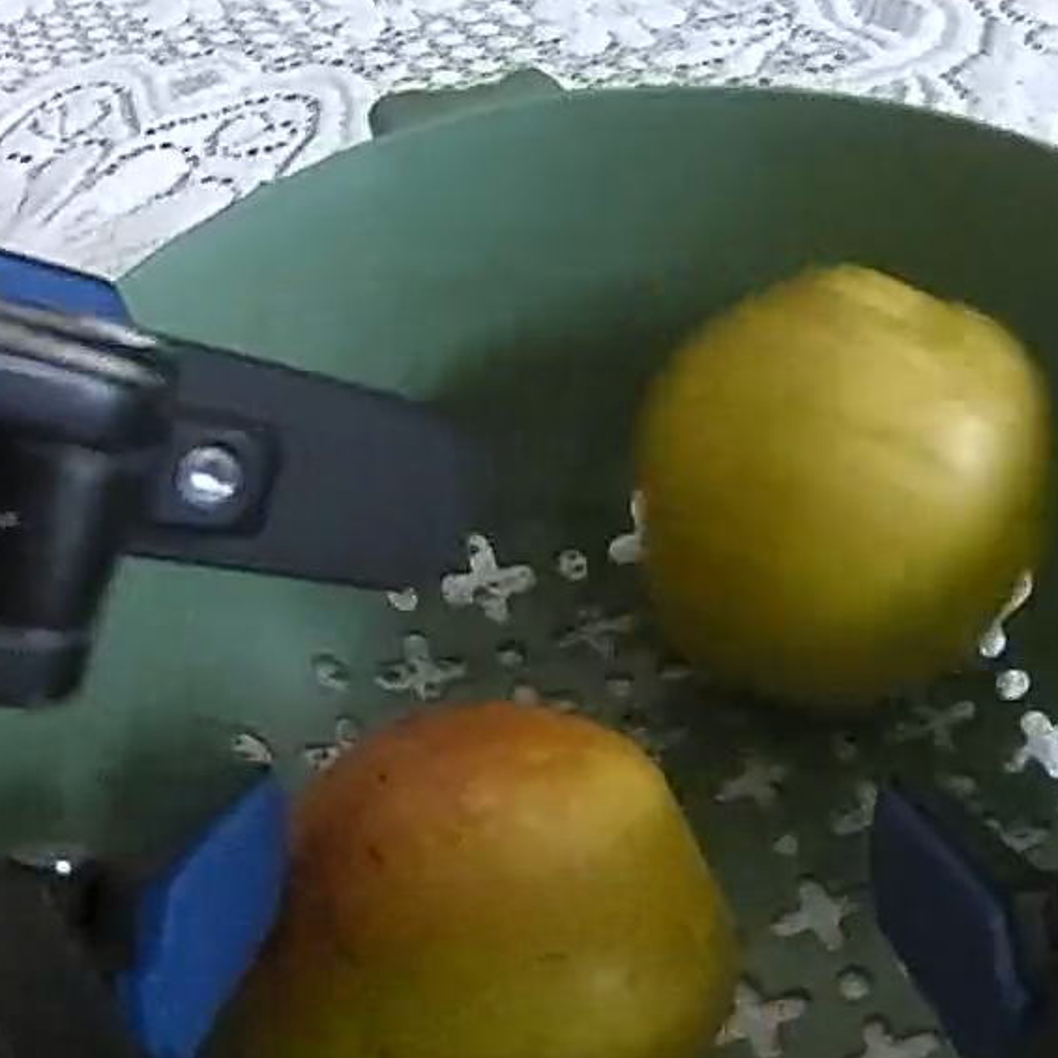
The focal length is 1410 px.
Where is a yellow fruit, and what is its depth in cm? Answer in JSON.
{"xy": [849, 440], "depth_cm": 19.1}
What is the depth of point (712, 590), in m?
0.204
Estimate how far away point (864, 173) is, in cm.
21.9
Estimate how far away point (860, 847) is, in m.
0.217
